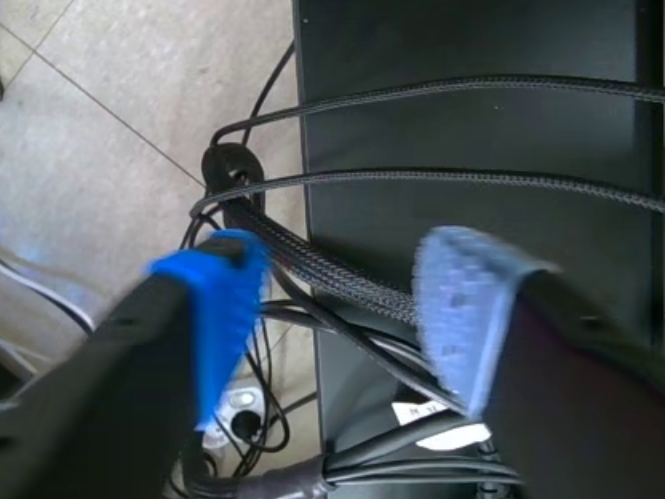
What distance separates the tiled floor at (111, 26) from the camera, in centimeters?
Around 72.9 cm
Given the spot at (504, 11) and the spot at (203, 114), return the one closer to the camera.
The spot at (504, 11)
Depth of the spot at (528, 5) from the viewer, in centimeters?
Around 27.8 cm
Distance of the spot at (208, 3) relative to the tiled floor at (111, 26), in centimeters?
Around 12.0 cm
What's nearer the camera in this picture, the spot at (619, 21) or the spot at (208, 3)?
The spot at (619, 21)
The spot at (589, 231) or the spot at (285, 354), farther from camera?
The spot at (285, 354)
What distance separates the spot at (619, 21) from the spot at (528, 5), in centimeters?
Around 4.1 cm
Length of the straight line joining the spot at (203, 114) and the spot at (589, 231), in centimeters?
Around 55.7 cm
